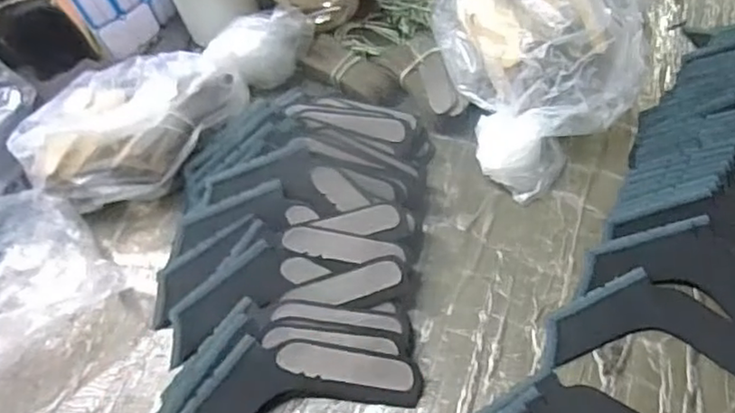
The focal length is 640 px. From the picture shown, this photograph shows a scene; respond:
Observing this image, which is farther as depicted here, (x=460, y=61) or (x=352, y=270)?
(x=460, y=61)

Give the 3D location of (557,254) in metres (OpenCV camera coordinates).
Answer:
(0.137, 0.034, 0.442)

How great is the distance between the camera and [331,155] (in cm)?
48.5

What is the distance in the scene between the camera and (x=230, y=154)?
508 mm

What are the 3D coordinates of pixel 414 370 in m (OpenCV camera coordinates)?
(0.033, 0.102, 0.410)

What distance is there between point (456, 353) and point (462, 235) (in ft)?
0.292

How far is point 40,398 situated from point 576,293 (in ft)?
1.149

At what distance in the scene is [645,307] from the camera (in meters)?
0.402

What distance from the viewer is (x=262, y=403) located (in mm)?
422

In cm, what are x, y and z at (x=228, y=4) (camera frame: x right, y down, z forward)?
(-11.2, -17.4, 58.2)

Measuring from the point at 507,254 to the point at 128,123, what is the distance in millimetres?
288

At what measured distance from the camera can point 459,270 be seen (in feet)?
1.489

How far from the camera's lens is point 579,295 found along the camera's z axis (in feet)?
1.372

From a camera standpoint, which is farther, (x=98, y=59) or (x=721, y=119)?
(x=98, y=59)

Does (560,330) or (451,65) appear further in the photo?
(451,65)

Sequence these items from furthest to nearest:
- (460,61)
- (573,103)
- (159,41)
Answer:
1. (159,41)
2. (460,61)
3. (573,103)

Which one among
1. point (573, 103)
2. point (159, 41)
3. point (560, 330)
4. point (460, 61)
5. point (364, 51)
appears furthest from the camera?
point (159, 41)

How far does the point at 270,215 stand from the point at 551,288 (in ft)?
0.662

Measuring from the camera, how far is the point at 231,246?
475 millimetres

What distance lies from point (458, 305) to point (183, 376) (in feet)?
0.585

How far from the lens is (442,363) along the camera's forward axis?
41.9cm

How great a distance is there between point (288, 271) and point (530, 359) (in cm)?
17.2

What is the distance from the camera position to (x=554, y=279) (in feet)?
1.420
